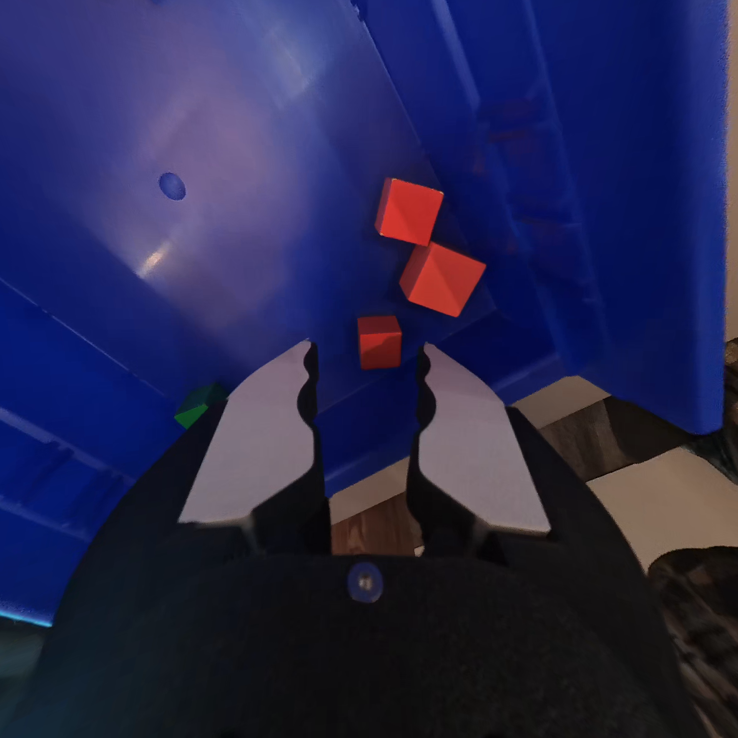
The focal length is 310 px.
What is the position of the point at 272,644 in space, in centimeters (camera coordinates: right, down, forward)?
(-1.3, 3.8, 4.3)

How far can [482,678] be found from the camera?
0.133 feet

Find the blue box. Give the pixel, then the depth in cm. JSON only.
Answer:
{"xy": [120, 379], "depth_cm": 16.4}

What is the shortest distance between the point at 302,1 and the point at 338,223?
0.07 meters

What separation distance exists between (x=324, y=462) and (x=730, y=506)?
7.000ft

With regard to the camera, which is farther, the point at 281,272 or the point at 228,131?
the point at 281,272

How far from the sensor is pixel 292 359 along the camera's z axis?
111mm

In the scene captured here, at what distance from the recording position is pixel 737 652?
24.6 cm

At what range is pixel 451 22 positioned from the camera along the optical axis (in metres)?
0.07

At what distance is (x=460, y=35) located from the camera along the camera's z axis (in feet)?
0.23

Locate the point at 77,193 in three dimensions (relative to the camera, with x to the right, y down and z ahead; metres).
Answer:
(-0.117, -0.070, 0.124)

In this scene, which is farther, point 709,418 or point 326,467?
point 326,467

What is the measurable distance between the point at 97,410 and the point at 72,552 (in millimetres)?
61

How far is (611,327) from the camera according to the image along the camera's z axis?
3.49 inches

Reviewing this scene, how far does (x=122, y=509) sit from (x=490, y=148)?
4.92 inches

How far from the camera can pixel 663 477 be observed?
153.8cm

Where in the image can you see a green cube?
[197, 405]

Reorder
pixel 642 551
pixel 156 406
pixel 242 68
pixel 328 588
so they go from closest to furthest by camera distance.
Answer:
pixel 328 588
pixel 242 68
pixel 156 406
pixel 642 551

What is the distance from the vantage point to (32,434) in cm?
12.6
